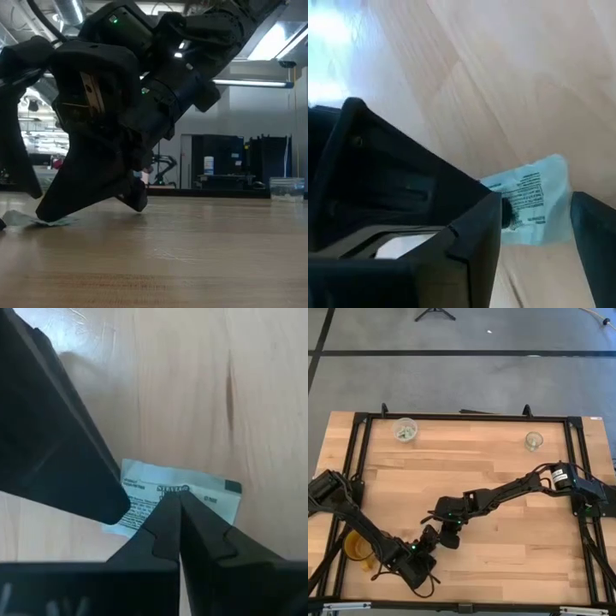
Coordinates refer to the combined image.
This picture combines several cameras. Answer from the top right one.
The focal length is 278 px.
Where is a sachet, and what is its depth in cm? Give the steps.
Location: (528, 203)
Edges: (521, 166), (548, 242)
Apparent size = √((548 − 521)² + (242 − 166)²) = 81 px
Physical size ≈ 3.7 cm
Distance from the camera = focal length × physical size ÷ apparent size = 278 × 3.7 ÷ 81 = 12.7 cm
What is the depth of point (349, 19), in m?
0.23
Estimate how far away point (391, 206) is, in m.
0.11
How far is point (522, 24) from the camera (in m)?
0.12
